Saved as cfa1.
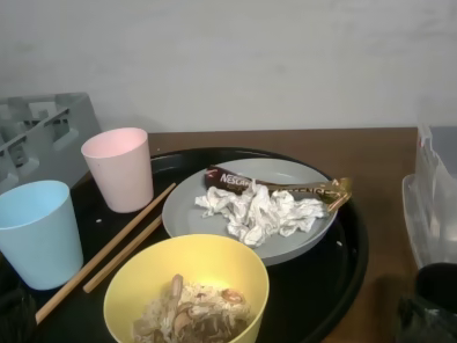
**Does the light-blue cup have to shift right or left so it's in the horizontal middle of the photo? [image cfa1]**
right

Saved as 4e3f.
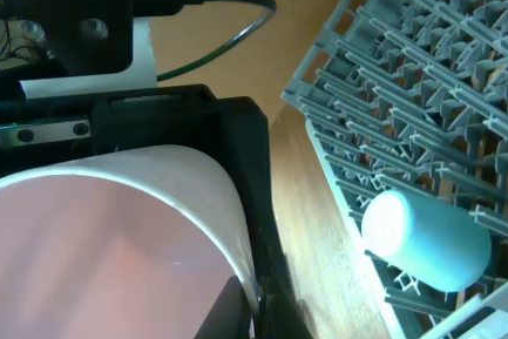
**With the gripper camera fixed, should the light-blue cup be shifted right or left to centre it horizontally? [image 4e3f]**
left

